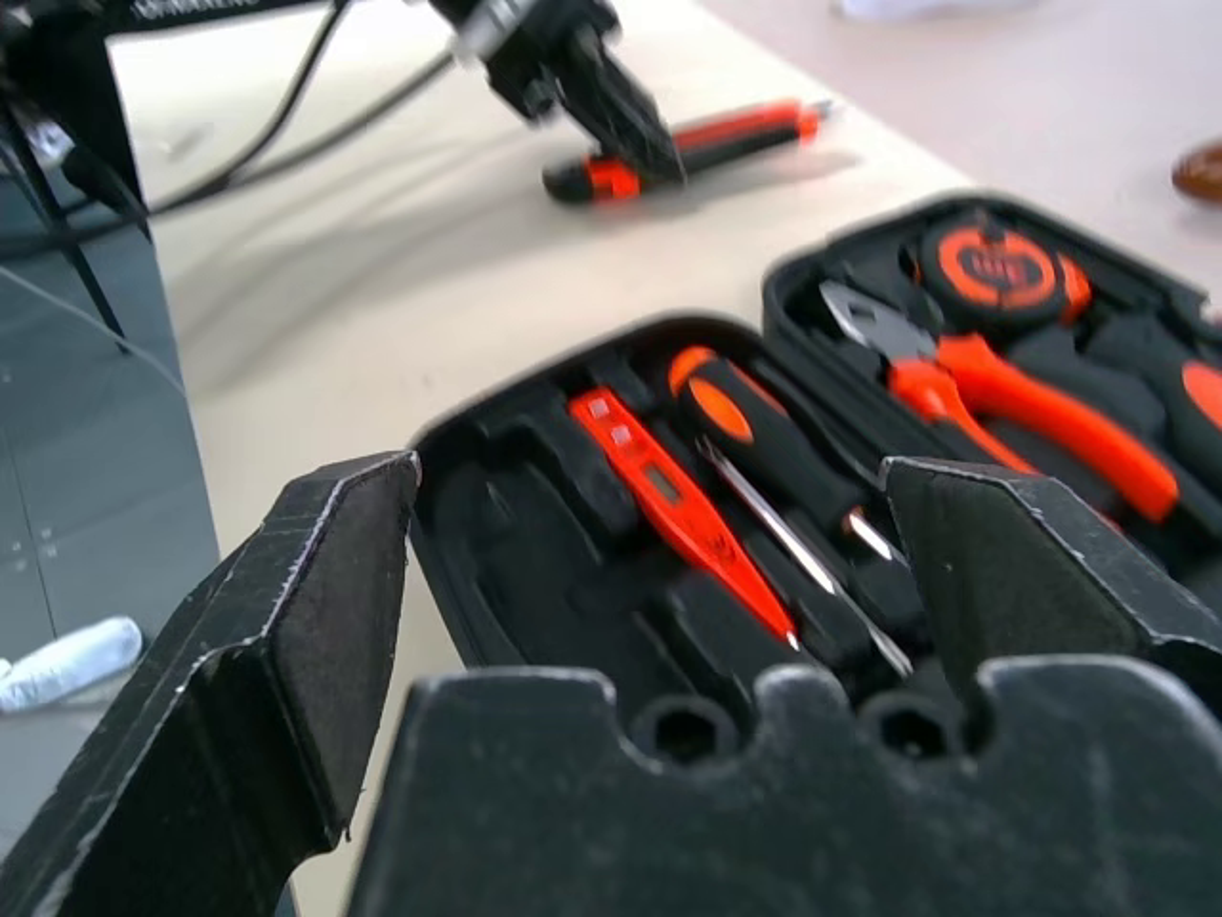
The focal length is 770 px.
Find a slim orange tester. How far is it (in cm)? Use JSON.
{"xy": [676, 507], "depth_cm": 23.2}
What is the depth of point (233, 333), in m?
0.325
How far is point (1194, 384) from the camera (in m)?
0.251
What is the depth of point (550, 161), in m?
0.407
